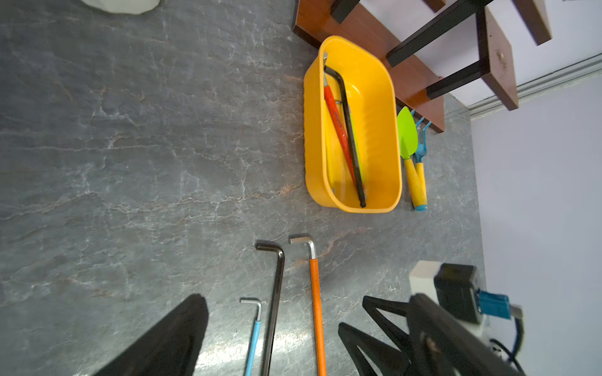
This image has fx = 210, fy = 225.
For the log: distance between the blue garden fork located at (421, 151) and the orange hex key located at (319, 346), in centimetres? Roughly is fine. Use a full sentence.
The distance from the blue garden fork located at (421, 151) to the orange hex key located at (319, 346) is 44cm.
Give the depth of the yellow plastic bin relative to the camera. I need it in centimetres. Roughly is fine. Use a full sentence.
Seen from the camera, the yellow plastic bin lies at a depth of 39cm.
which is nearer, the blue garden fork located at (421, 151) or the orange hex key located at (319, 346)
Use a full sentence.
Out of the blue garden fork located at (421, 151) and the orange hex key located at (319, 346), closest to the camera is the orange hex key.
